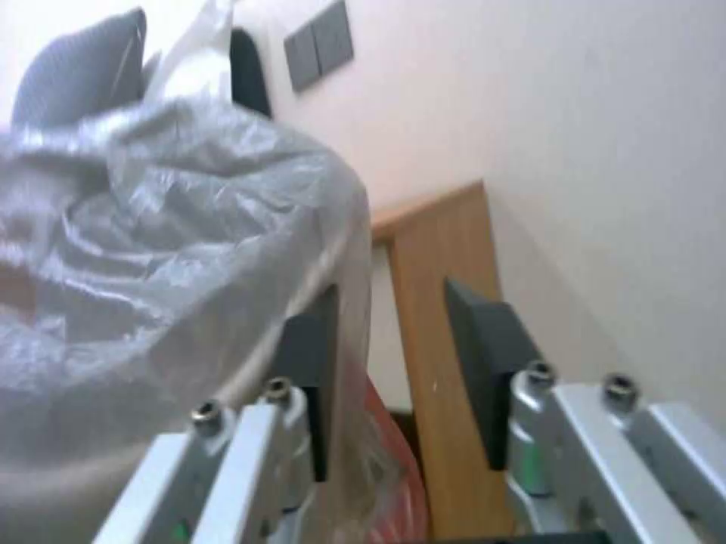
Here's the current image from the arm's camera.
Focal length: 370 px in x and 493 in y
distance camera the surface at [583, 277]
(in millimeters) About 587 mm.
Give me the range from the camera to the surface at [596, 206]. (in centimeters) I'd estimate 55.8 cm.
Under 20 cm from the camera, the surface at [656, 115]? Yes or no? No.
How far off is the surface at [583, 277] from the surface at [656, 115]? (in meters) Approximately 0.196 m.
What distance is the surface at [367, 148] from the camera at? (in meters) It's about 0.768 m away.
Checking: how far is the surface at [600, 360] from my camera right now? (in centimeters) That's 59.7 cm.
